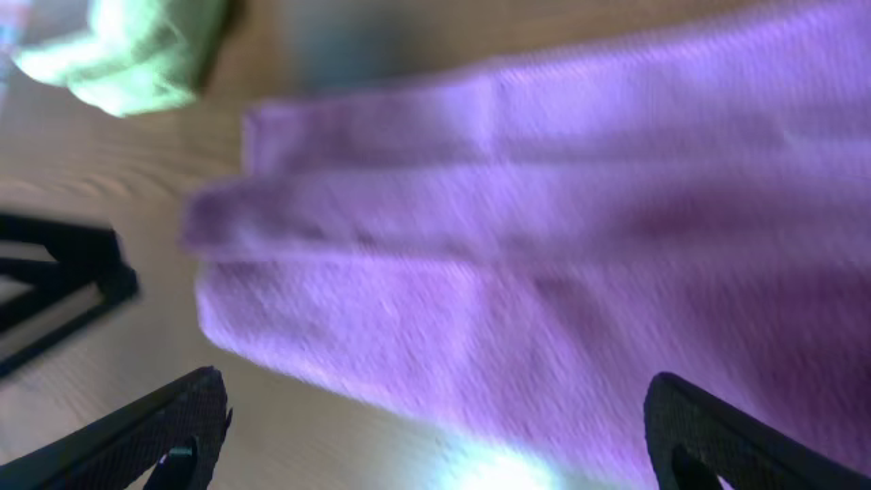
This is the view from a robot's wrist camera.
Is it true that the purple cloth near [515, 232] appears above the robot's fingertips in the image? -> yes
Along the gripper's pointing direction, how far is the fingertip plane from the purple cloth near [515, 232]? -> 82 millimeters
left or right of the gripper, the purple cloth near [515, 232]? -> right
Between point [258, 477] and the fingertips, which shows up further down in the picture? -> point [258, 477]
